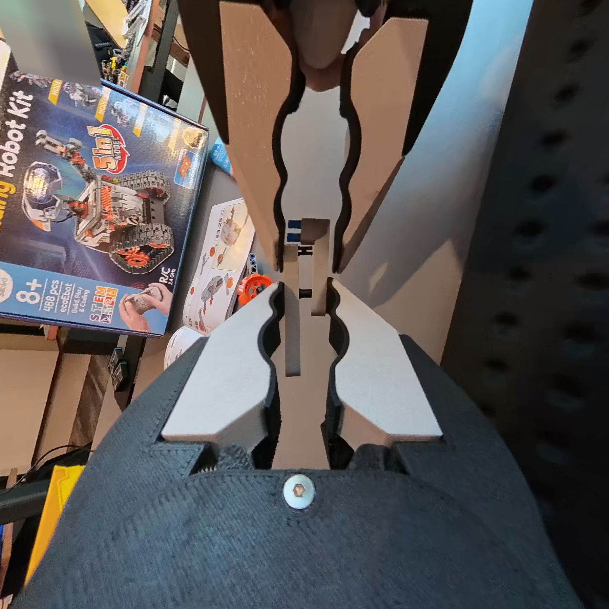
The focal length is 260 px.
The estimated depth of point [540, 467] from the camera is 4 in.
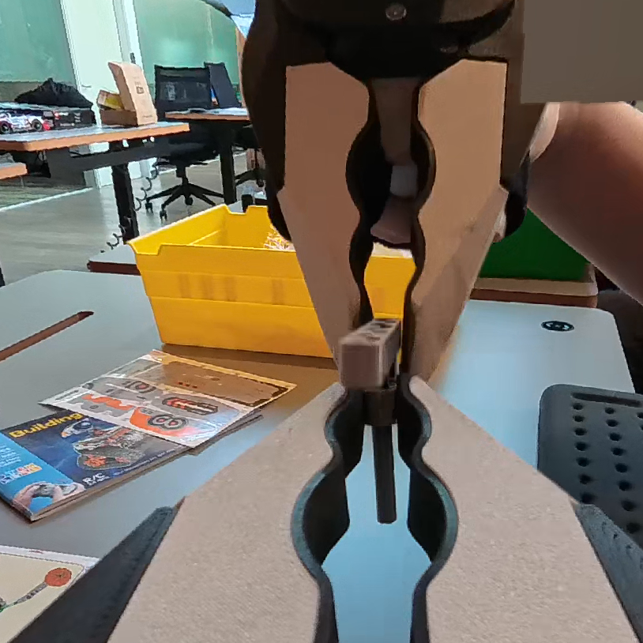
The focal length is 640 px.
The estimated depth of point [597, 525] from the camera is 3 in.
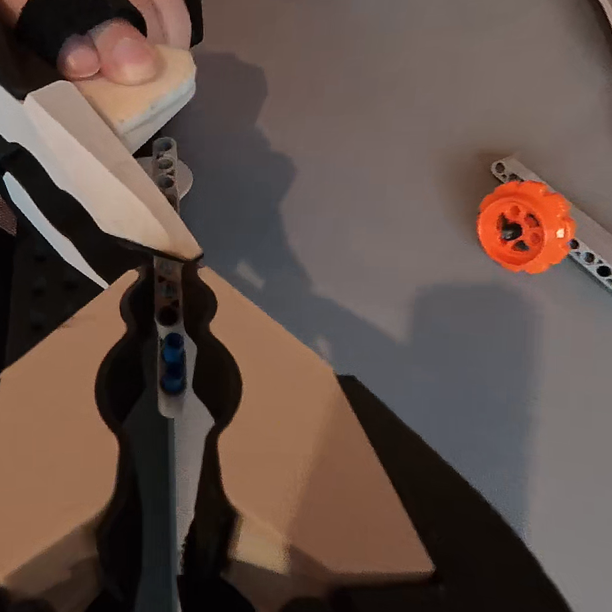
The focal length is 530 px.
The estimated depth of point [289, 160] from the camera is 12 in.
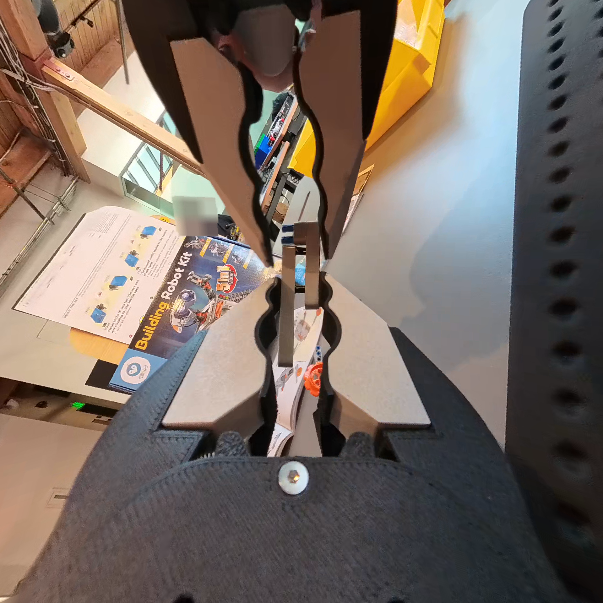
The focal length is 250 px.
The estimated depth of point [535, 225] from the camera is 6 in.
